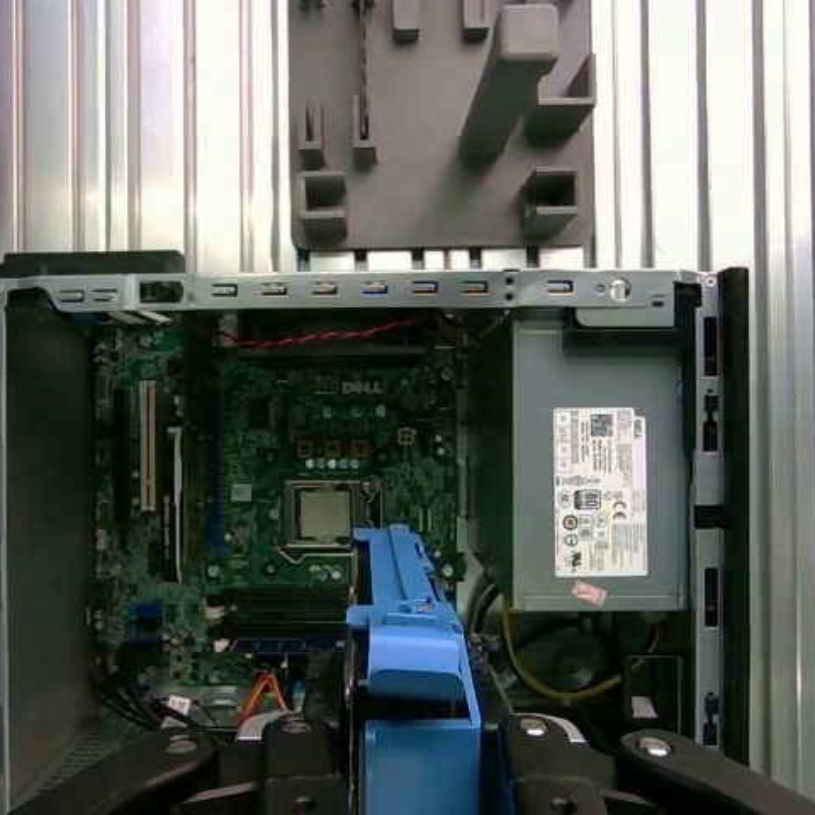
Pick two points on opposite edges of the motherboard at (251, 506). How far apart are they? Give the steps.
True size: about 24.3 cm
Opposite edges: (97, 506), (459, 506)
Size in the image = 459 - 97 = 362 px
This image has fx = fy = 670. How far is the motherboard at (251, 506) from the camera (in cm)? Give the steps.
Depth = focal length * true size / size in the image = 670 * 24.3 / 362 = 45.0 cm
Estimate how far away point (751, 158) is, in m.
0.46
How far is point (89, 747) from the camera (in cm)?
40.4
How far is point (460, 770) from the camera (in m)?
0.12
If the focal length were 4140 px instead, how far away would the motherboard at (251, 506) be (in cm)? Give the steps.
Depth = focal length * true size / size in the image = 4140 * 24.3 / 362 = 277.9 cm
